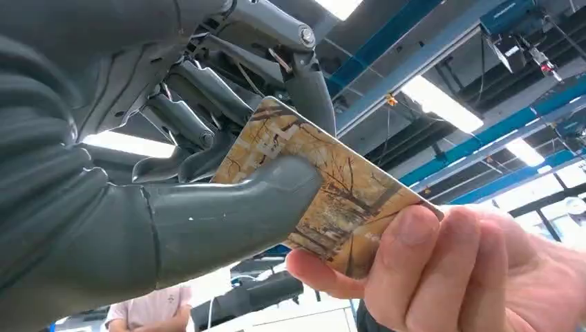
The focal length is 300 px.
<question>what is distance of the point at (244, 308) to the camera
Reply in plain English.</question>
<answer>Depth: 0.43 metres.</answer>
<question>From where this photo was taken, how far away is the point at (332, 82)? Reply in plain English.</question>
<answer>The point at (332, 82) sits about 2.52 metres away.</answer>
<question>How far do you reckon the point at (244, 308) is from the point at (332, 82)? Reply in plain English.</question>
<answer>I'd say 2.33 metres.</answer>
